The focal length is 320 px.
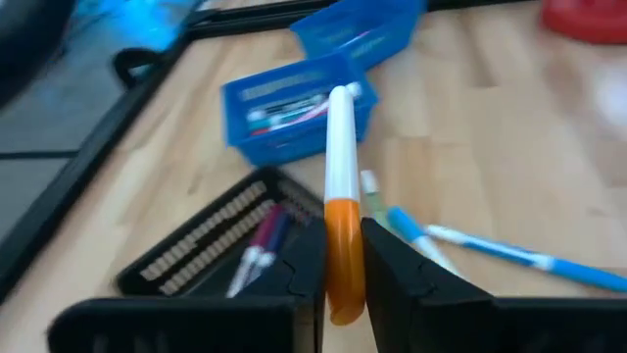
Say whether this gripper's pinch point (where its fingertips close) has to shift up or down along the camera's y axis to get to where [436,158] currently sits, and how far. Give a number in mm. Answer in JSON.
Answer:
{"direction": "up", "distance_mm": 41}

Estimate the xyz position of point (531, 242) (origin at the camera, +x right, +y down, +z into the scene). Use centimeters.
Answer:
(17.1, 5.0, 24.9)

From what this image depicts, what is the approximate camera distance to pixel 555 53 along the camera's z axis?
394mm

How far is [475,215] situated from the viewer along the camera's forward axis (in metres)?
0.27

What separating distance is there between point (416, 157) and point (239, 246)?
0.644 feet

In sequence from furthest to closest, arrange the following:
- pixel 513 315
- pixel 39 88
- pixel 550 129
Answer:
pixel 39 88 → pixel 550 129 → pixel 513 315

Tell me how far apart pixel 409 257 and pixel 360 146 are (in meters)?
0.28

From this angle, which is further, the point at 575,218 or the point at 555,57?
the point at 555,57

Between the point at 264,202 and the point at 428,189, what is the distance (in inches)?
6.08

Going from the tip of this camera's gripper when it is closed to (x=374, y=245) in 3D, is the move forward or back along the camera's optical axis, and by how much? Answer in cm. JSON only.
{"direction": "back", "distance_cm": 2.5}

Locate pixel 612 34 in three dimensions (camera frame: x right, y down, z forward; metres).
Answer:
(0.358, -0.174, 0.380)

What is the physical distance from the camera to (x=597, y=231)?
0.805ft

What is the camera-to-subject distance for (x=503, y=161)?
11.98 inches

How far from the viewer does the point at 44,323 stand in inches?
10.90

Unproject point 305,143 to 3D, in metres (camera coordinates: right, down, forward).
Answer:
(-0.011, -0.037, 0.331)

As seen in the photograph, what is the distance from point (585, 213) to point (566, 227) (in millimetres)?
23

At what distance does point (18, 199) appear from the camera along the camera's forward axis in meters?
1.75

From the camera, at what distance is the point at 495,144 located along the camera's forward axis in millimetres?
318

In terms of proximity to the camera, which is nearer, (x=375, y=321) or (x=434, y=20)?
(x=375, y=321)

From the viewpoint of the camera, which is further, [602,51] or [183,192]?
[602,51]

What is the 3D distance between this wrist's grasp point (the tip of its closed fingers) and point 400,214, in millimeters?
177

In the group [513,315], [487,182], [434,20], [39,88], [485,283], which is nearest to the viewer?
[513,315]

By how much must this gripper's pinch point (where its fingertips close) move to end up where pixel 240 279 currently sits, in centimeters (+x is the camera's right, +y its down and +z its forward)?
(-7.1, 6.2, 14.7)

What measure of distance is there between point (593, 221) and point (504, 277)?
0.09 metres

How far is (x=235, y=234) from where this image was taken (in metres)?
0.29

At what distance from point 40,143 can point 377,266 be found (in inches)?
107.57

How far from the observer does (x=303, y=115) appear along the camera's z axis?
37.4 cm
